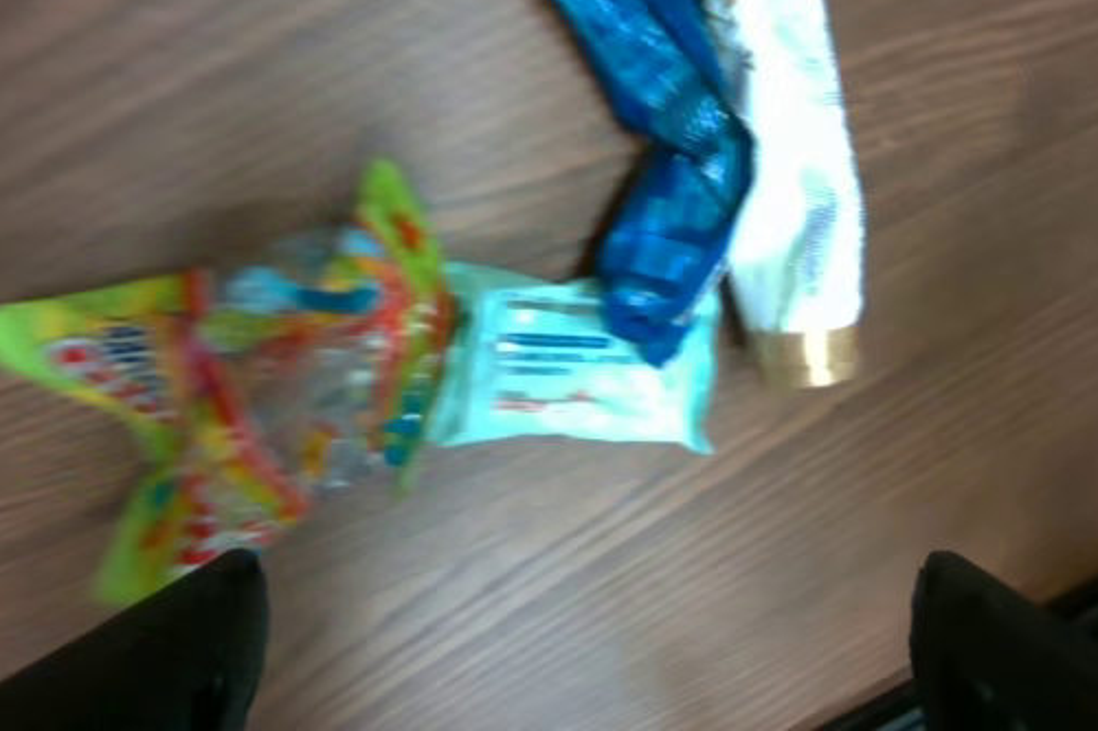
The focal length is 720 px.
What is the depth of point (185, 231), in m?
0.28
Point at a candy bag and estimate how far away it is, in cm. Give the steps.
Position in the image: (545, 376)
Edge pixels: (451, 354), (714, 369)
Size in the image = sqrt((714 - 451)^2 + (369 - 354)^2) = 263 px
True size: about 12.0 cm
Depth = focal length * true size / size in the image = 720 * 12.0 / 263 = 32.9 cm
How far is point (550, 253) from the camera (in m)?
0.33
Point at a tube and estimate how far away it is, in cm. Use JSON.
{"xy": [800, 233], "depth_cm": 30.6}
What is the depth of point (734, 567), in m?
0.39
